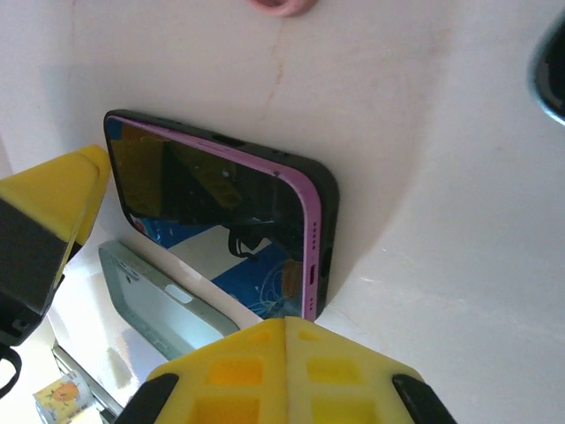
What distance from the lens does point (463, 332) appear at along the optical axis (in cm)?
11.1

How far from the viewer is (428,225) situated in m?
0.108

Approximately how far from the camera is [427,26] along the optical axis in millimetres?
90

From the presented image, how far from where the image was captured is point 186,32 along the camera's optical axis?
148 mm

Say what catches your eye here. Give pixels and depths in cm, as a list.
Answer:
- black case [329, 221]: 12.3 cm
- phone [212, 216]: 15.6 cm

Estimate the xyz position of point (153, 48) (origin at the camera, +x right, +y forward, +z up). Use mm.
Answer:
(-62, 166, 79)

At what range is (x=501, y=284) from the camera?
0.324ft

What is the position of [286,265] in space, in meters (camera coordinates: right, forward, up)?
(0.002, 0.133, -0.020)

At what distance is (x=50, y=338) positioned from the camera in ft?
2.104

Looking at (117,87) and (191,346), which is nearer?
(117,87)

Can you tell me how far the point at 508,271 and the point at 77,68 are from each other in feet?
0.846

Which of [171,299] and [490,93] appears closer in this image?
[490,93]

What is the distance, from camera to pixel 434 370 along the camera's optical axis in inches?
4.83

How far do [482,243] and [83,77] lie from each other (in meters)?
0.242

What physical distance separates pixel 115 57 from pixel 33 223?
0.339ft

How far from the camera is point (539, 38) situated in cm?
7.7

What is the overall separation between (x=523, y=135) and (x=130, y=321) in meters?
0.299

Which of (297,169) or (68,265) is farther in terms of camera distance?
(68,265)
